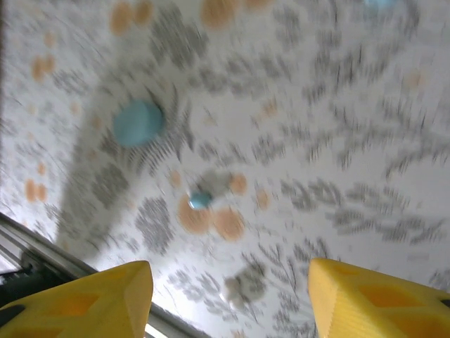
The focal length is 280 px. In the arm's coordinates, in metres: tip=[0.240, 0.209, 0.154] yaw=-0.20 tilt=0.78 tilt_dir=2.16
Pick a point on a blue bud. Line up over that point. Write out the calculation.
Blue bud: pixel (200, 200)
Going straight down, the gripper lands at: (329, 227)
Gap right in the picture ≈ -0.109 m
Gap up in the picture ≈ 0.020 m
Picture right, in the arm's axes = (cos(yaw), sin(yaw)) = (cos(-0.20), sin(-0.20)) = (0.980, -0.199)
Picture up, in the arm's axes = (-sin(yaw), cos(yaw)) = (0.199, 0.980)
Move = gap right · picture right + gap up · picture up = -0.109 · (0.980, -0.199) + 0.020 · (0.199, 0.980) = (-0.103, 0.041) m
Target = tip + move = (0.240, 0.209) + (-0.103, 0.041) = (0.137, 0.250) m
Length of the move = √((-0.103)² + 0.041²) = 0.111 m
Already lined up (within 0.02 m)? 0.111 ≥ 0.02, so no
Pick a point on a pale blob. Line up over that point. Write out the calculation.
Pale blob: pixel (233, 289)
Going straight down, the gripper lands at: (329, 227)
Gap right in the picture ≈ -0.085 m
Gap up in the picture ≈ -0.060 m
Picture right, in the arm's axes = (cos(yaw), sin(yaw)) = (cos(-0.20), sin(-0.20)) = (0.980, -0.199)
Picture up, in the arm's axes = (-sin(yaw), cos(yaw)) = (0.199, 0.980)
Move = gap right · picture right + gap up · picture up = -0.085 · (0.980, -0.199) + (-0.060) · (0.199, 0.980) = (-0.095, -0.042) m
Target = tip + move = (0.240, 0.209) + (-0.095, -0.042) = (0.145, 0.167) m
Length of the move = √((-0.095)² + (-0.042)²) = 0.104 m
Already lined up (within 0.02 m)? 0.104 ≥ 0.02, so no
